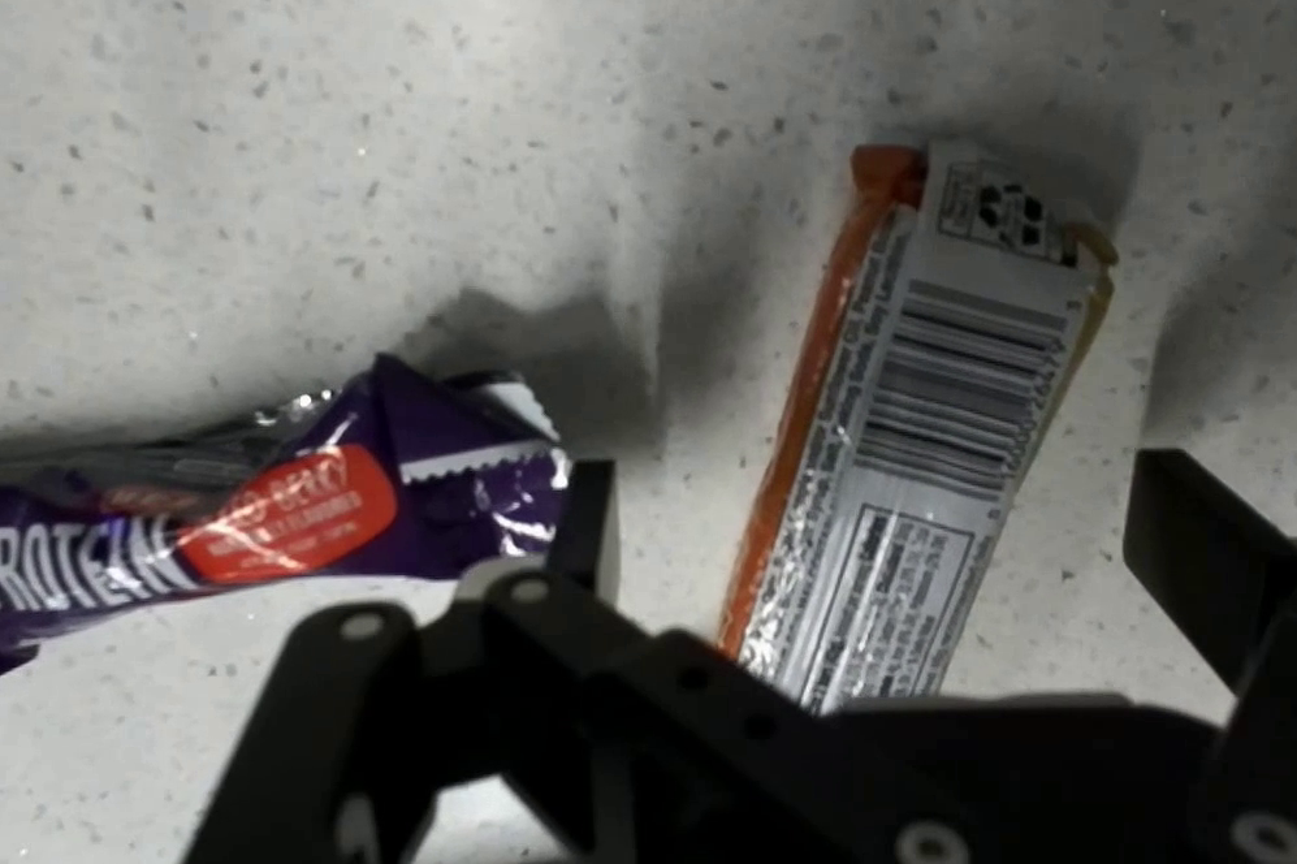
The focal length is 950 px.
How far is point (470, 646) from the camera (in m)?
0.11
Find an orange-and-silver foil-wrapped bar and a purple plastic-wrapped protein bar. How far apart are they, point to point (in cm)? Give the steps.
Orange-and-silver foil-wrapped bar: pixel (921, 436), depth: about 15.2 cm
Purple plastic-wrapped protein bar: pixel (245, 526), depth: about 15.8 cm
Gap across the image: about 11.2 cm
Depth gap = 15.8 - 15.2 = 0.6 cm
Straight-line distance = sqrt(gap across the image^2 + depth gap^2) = sqrt(11.2^2 + 0.6^2) = 11.2 cm
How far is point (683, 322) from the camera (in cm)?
17.6
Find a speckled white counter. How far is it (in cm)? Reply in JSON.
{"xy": [376, 72], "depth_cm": 16.6}
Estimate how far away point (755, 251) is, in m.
0.17
